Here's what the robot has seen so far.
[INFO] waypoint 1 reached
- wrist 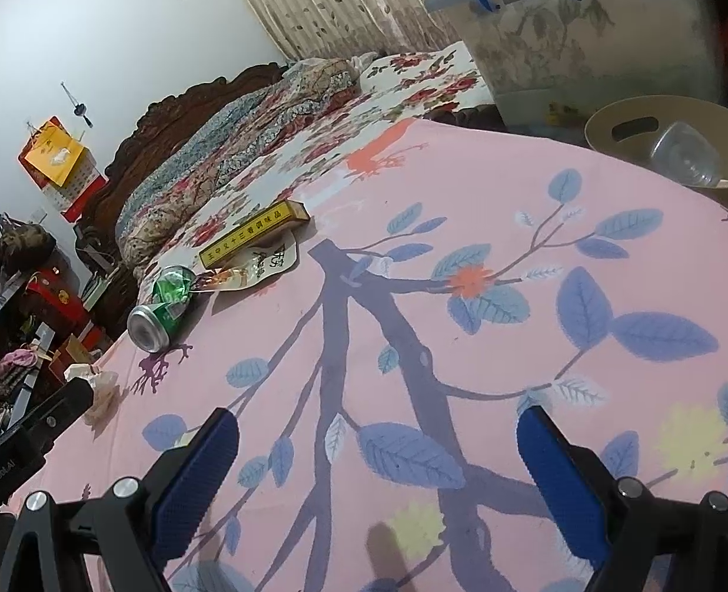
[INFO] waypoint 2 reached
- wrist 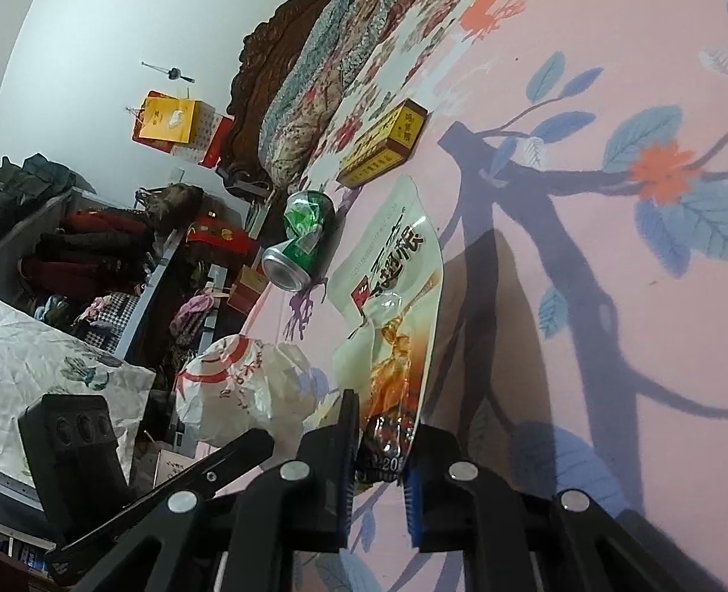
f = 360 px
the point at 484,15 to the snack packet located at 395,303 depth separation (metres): 0.16
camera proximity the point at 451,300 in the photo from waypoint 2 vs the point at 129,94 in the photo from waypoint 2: point at 451,300 in the photo from waypoint 2
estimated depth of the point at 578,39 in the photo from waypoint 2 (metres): 0.14
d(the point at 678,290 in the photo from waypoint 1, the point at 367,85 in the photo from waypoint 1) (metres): 1.58
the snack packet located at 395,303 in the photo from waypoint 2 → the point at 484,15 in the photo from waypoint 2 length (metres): 0.37
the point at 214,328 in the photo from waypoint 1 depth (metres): 0.34
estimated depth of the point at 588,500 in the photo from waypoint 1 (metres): 0.06
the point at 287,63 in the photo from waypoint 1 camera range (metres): 2.19
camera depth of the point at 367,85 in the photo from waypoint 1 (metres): 1.41
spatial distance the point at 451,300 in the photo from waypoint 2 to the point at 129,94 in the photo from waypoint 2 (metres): 2.78
